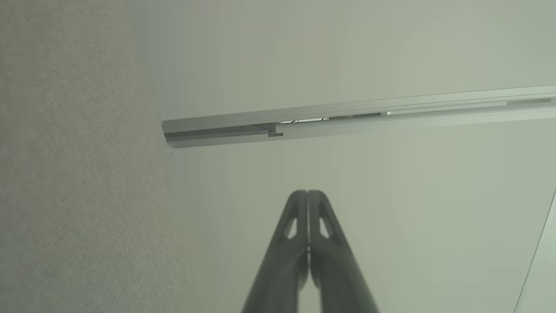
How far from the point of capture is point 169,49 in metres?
0.600

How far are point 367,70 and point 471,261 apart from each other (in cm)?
63.3

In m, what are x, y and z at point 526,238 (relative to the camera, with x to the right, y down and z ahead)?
(0.682, 0.227, 0.753)

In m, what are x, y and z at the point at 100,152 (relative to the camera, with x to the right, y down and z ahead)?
(-0.139, -0.003, 0.251)

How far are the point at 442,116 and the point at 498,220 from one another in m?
0.373

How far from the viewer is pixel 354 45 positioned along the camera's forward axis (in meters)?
0.564

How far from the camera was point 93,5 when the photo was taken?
0.863 feet

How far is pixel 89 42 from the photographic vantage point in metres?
0.252

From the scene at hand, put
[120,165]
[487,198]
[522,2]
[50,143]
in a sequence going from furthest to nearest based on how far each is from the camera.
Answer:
[487,198] → [522,2] → [120,165] → [50,143]

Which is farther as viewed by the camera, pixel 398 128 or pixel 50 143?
pixel 398 128

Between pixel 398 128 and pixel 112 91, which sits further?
pixel 398 128

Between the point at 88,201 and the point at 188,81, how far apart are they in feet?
1.437

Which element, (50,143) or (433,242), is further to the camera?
(433,242)

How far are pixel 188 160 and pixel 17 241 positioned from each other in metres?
0.547

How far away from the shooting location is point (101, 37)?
27.3 cm

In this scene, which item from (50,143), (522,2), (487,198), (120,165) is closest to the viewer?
(50,143)

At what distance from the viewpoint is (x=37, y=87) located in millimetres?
196

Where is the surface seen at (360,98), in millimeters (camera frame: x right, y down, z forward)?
(168, -120, 609)

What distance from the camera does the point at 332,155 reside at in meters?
0.679

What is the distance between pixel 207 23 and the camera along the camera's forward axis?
57.3 cm

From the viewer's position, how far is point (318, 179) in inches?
27.98

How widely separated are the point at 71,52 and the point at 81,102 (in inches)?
1.41

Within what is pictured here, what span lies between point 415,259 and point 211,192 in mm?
575
